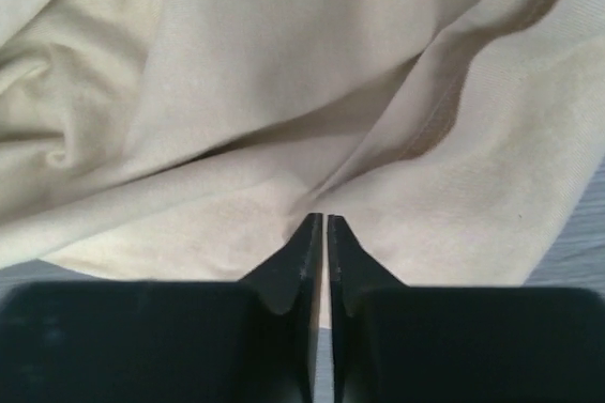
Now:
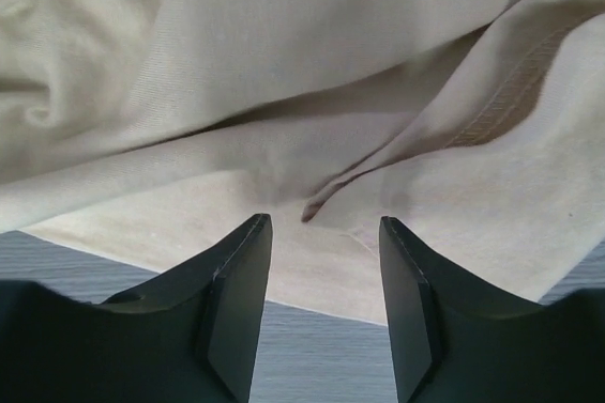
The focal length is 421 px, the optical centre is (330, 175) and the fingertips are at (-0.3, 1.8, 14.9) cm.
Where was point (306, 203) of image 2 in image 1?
[285, 221]
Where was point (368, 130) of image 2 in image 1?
[328, 152]
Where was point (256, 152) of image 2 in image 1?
[233, 177]
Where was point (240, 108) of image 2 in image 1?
[218, 140]
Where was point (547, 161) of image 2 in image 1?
[493, 169]
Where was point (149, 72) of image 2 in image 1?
[140, 115]
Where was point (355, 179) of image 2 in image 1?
[322, 196]
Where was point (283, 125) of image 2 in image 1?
[255, 152]
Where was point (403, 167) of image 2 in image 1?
[361, 181]
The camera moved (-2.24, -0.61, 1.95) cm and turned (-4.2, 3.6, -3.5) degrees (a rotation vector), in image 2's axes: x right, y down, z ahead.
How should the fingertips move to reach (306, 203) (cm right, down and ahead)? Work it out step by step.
Match in image 1: (285, 221)
Lens distortion: small
Corrected for the turn = (285, 221) rotated by (4.2, -3.6, 3.5) degrees = (257, 187)
Disparity in x = 257 - 306 = -49 px
Pixels from centre = 257 - 330 = -73 px
Depth = (focal length · move right - pixels from centre · move ahead) / disparity = (421 · (-2.24) - (-73) · 1.95) / (-49) = (-943.04 - (-142.35)) / (-49) = -800.69 / (-49) = 16.3 cm
Right of the camera = (x - centre x) · depth / focal length = (306 - 330) · 16.3 / 421 = -0.9 cm
Down from the camera = (y - centre y) · depth / focal length = (203 - 175) · 16.3 / 421 = 1.1 cm
From the fingertips = (right, down, depth) - fingertips = (-0.9, 1.1, 16.3) - (-0.3, 1.8, 14.9) = (-0.6, -0.7, 1.4) cm
Is that point where the fingertips would close? maybe
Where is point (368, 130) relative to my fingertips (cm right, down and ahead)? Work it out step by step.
Match in image 1: (328, 152)
Lens distortion: small
Corrected for the turn = (328, 152) rotated by (4.2, -3.6, 3.5) degrees = (304, 120)
Disparity in x = 304 - 368 = -64 px
Pixels from centre = 304 - 330 = -26 px
Depth = (focal length · move right - pixels from centre · move ahead) / disparity = (421 · (-2.24) - (-26) · 1.95) / (-64) = (-943.04 - (-50.7)) / (-64) = -892.34 / (-64) = 13.9 cm
Right of the camera = (x - centre x) · depth / focal length = (368 - 330) · 13.9 / 421 = 1.3 cm
Down from the camera = (y - centre y) · depth / focal length = (130 - 175) · 13.9 / 421 = -1.5 cm
From the fingertips = (right, down, depth) - fingertips = (1.3, -1.5, 13.9) - (-0.3, 1.8, 14.9) = (1.6, -3.3, -1.0) cm
Is that point where the fingertips would close? no
